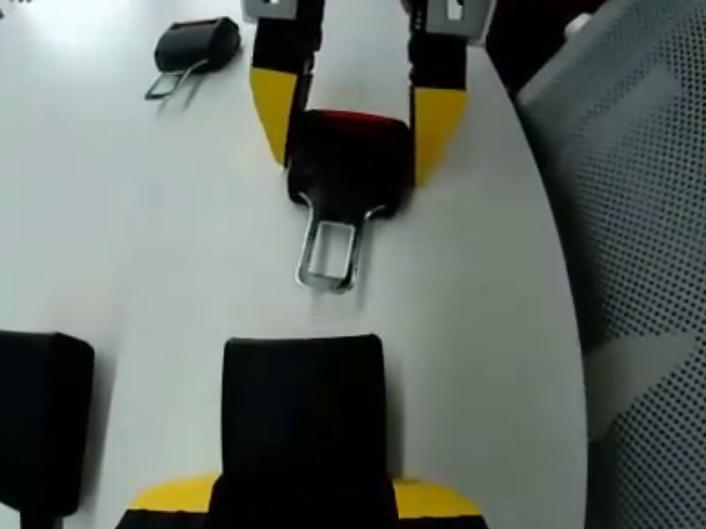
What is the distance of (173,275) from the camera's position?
0.150 m

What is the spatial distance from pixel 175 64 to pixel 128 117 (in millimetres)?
46

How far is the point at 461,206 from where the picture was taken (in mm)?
172

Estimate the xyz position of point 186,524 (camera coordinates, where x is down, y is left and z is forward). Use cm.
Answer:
(5.7, 3.5, 6.4)

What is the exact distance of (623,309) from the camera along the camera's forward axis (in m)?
0.157

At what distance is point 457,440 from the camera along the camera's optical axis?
12.7 cm

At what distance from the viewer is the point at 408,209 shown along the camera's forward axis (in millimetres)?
170

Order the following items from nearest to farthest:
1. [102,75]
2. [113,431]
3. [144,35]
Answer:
[113,431]
[102,75]
[144,35]

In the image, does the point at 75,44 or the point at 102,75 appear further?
the point at 75,44

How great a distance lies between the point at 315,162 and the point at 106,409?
0.133 meters

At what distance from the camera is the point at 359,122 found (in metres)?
0.160

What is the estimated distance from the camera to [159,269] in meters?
0.150

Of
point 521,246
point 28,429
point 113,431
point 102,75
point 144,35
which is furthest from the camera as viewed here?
point 144,35

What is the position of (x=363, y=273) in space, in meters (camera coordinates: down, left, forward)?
(0.004, -0.004, 0.154)

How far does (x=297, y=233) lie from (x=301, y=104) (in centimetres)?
5.6

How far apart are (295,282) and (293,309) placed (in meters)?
0.011

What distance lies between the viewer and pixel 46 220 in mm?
160

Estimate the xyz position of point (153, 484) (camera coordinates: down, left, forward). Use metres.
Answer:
(0.081, 0.071, 0.111)

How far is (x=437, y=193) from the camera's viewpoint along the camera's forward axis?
0.175 m

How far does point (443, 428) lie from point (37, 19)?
2.089 ft

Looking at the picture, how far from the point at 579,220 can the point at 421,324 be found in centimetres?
12.1

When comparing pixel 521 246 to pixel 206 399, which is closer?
pixel 206 399
